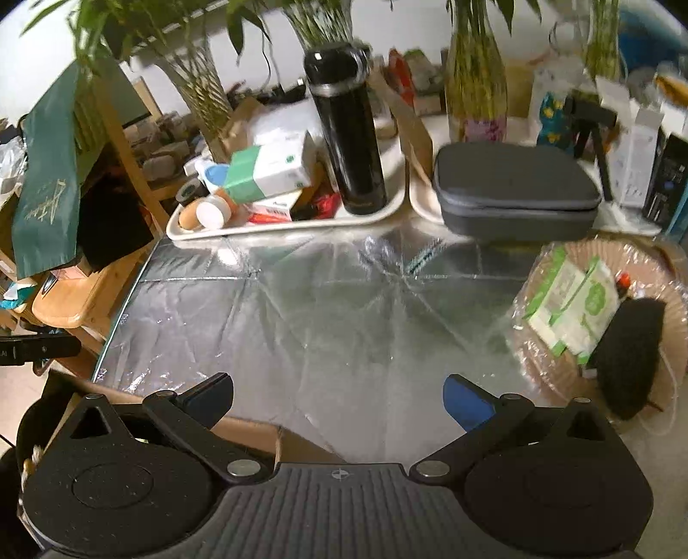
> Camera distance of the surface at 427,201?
Its depth is about 42.2 cm.
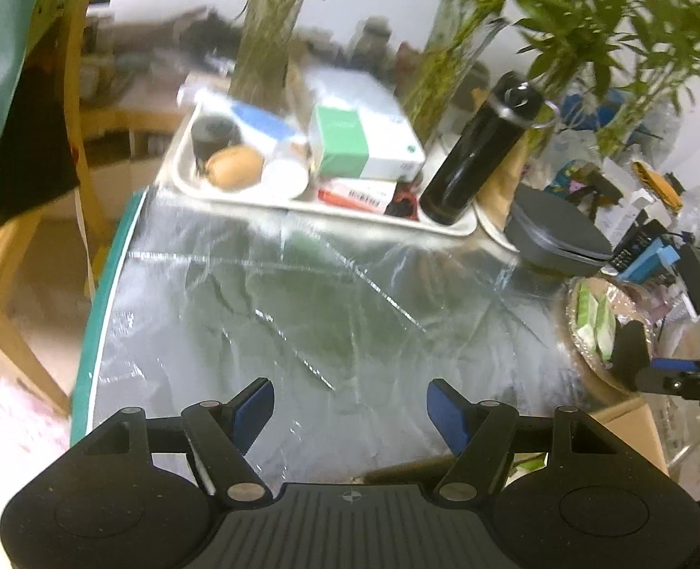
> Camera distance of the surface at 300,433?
Its depth is about 28.0 cm.
